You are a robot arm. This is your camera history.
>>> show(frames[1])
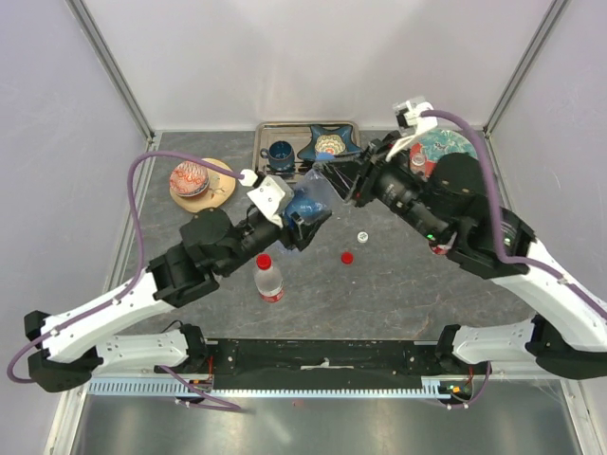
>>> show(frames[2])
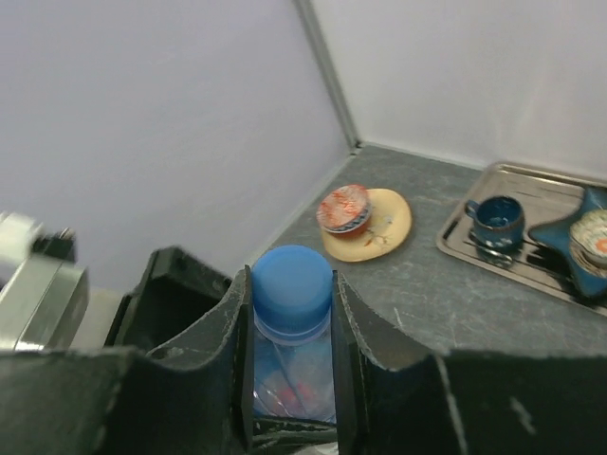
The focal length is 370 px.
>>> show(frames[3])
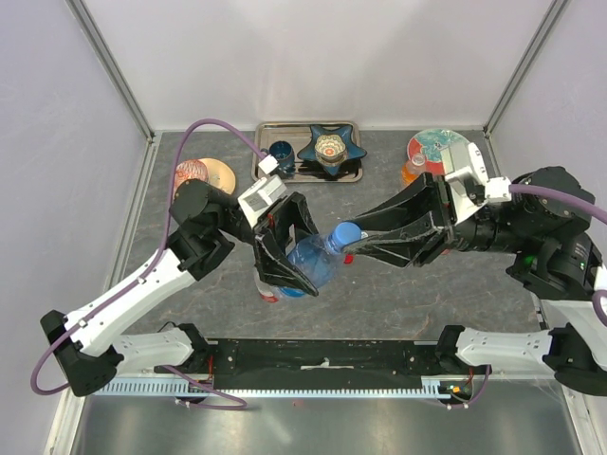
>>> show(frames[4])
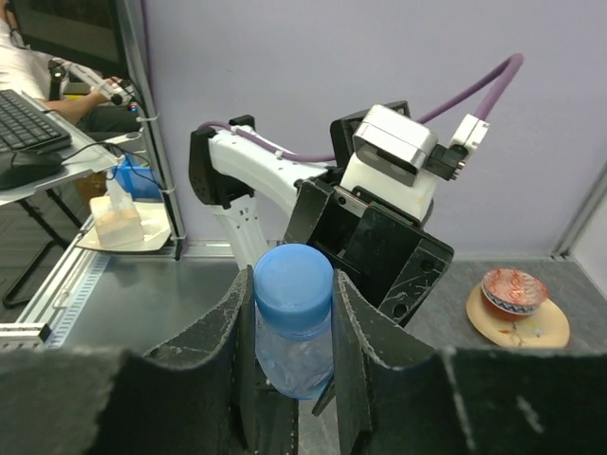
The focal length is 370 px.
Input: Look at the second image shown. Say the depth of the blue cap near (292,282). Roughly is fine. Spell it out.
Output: One hundred thirty-nine millimetres
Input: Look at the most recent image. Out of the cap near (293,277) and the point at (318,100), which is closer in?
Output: The cap near (293,277)
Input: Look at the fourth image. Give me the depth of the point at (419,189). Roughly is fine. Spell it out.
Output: Two hundred twenty-nine millimetres
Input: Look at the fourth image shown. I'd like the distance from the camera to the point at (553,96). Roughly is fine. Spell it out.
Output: Seven hundred forty-four millimetres
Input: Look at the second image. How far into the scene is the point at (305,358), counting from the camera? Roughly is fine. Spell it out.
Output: One hundred sixty-three millimetres
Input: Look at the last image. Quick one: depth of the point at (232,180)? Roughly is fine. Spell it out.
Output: Five hundred forty-nine millimetres
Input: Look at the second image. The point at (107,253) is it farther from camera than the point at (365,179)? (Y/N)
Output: N
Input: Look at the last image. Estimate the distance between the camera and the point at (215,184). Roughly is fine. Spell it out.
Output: Five hundred twenty-nine millimetres
